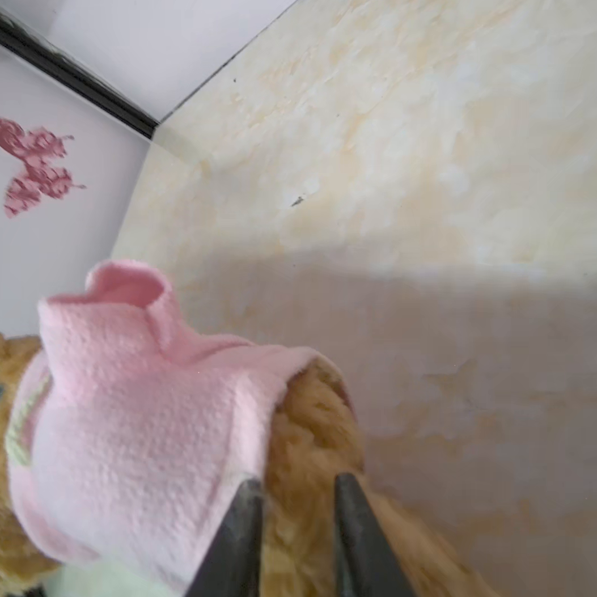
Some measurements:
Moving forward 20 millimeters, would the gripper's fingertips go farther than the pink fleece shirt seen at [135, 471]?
yes

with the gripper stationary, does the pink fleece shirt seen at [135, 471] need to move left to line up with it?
no

